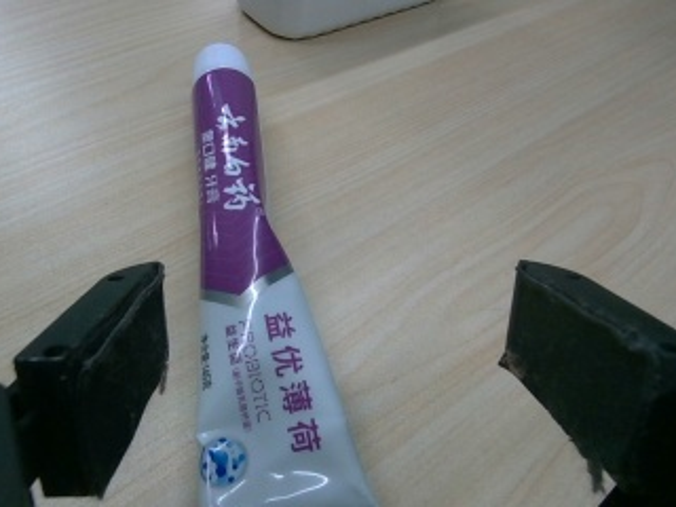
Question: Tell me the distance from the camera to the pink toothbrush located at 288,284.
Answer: The camera can't see the pink toothbrush from here.

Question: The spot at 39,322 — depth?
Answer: ~146 millimetres

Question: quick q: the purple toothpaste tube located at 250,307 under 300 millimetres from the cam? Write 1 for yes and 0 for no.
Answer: 1

